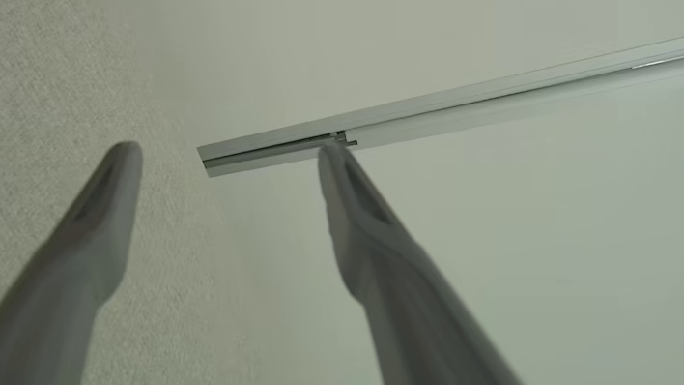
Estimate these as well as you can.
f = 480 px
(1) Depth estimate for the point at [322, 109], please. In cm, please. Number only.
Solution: 73.6
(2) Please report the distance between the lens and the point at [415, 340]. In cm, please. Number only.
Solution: 7.2
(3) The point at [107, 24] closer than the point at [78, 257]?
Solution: no
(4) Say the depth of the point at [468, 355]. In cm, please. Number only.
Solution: 6.9
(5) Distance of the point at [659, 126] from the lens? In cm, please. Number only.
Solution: 78.1
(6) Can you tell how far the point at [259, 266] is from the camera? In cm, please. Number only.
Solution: 89.6
